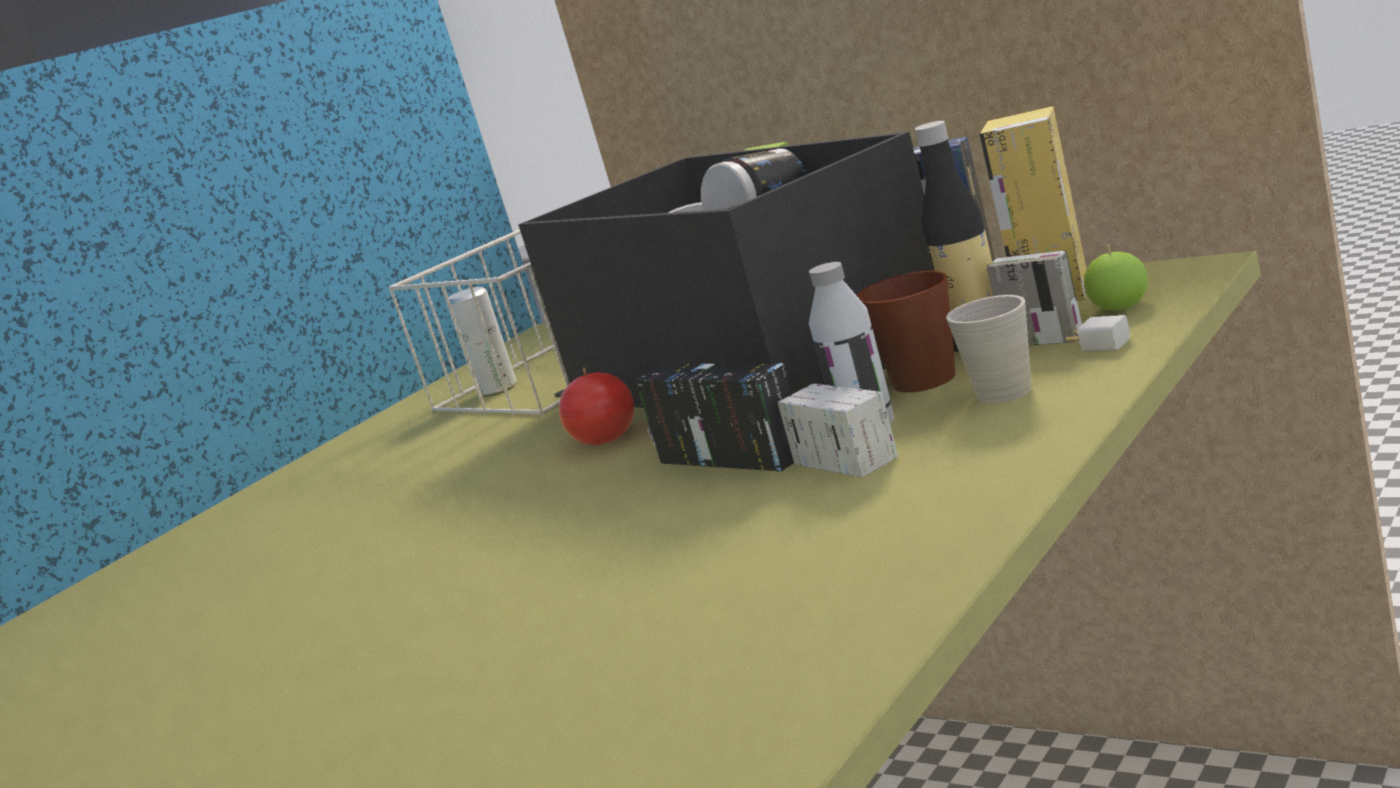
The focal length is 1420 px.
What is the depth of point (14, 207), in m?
1.518
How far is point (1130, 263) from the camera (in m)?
1.415
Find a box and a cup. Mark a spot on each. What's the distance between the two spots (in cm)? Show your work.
Box: at (1040, 293), depth ≈ 138.6 cm
Cup: at (994, 346), depth ≈ 126.3 cm
Difference across the image ≈ 9.0 cm
Depth difference = 138.6 - 126.3 = 12.3 cm
Straight-line distance = √(difference across the image² + depth difference²) = √(9.0² + 12.3²) = 15.2 cm
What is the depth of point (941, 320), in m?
1.357
